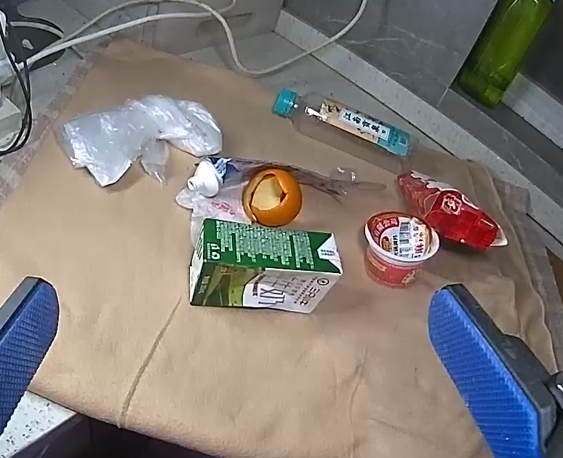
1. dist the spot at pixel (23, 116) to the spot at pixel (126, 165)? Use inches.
5.3 inches
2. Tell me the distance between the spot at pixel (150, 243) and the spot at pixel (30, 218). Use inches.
4.2 inches
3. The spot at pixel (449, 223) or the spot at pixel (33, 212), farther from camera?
the spot at pixel (449, 223)
